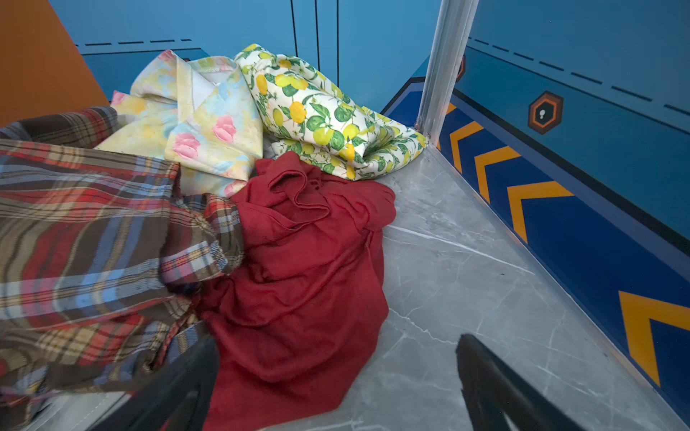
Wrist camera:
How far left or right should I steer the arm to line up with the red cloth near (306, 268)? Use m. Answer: Left: 0.028 meters.
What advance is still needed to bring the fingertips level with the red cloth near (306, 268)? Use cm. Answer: 12.7 centimeters.
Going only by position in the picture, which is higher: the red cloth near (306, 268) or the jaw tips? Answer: The red cloth near (306, 268).
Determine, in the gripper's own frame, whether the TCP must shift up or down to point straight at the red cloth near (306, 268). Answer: Down.
